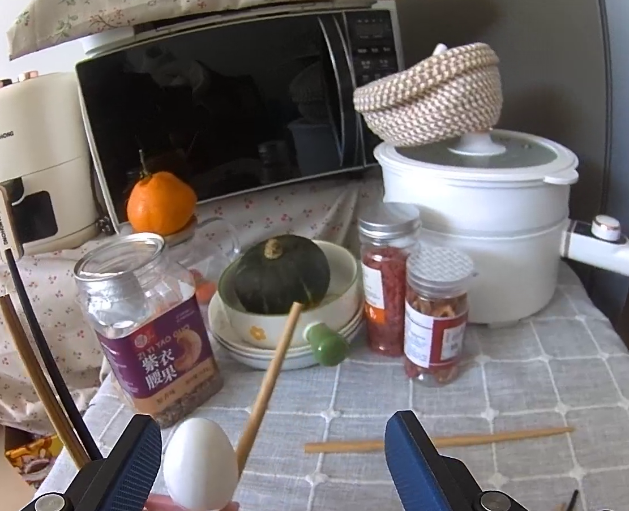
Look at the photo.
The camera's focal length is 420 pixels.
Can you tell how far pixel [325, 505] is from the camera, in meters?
0.278 m from the camera.
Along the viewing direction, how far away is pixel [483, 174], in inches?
Its depth is about 14.3 in.
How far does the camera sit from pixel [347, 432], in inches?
I'd say 13.5 in.
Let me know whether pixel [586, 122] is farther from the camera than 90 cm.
no
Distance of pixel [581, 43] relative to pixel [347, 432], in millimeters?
roughly 563 mm
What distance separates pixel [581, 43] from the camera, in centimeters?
Looks like 43.2 cm.
